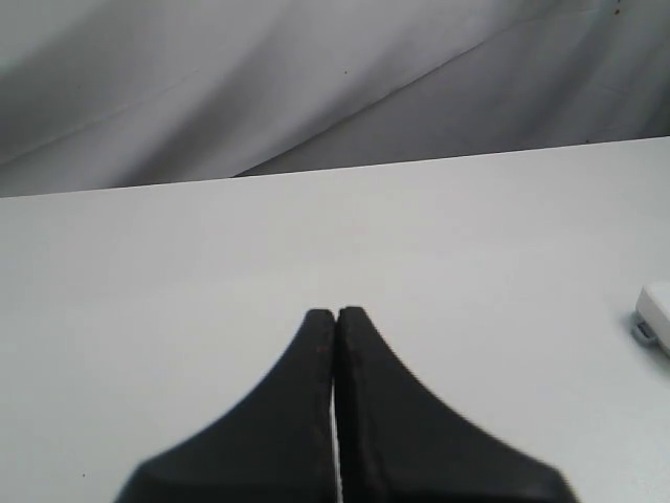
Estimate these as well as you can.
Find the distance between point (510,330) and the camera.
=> 16.0 inches
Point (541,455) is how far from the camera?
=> 12.3 inches
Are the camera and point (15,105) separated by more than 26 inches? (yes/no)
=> yes
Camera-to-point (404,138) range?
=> 39.2 inches
